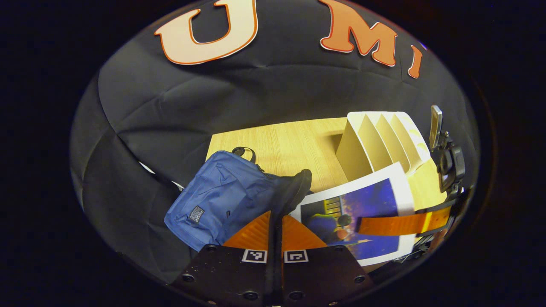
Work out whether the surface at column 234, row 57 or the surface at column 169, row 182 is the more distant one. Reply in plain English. Between the surface at column 169, row 182 and the surface at column 234, row 57, the one that lies farther from the camera is the surface at column 169, row 182.
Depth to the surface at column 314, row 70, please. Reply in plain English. The z-distance from the camera to the surface at column 314, row 70 is 34.2 centimeters.
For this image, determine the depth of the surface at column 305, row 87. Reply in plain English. Measured from the camera, the surface at column 305, row 87 is 41.2 centimeters away.
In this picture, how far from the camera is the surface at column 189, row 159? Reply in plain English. From the viewpoint of this photo, the surface at column 189, row 159 is 60.5 centimeters away.
